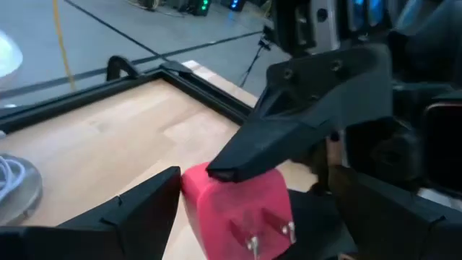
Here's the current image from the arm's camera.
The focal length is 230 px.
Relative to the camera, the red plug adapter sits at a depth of 82mm.
